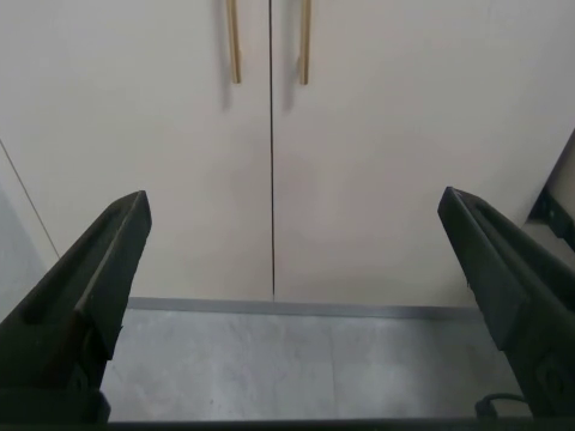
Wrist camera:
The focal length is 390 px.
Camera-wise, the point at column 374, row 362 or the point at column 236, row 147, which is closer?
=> That's the point at column 236, row 147.
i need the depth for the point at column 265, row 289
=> Its depth is about 0.726 m.
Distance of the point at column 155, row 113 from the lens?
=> Depth: 0.494 m.
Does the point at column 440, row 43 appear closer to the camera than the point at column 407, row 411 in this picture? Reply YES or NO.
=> YES
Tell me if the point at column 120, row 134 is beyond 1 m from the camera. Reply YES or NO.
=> NO
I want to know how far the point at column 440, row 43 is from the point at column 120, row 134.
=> It's about 0.402 m.
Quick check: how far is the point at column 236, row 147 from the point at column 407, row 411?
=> Best guess: 0.563 m.
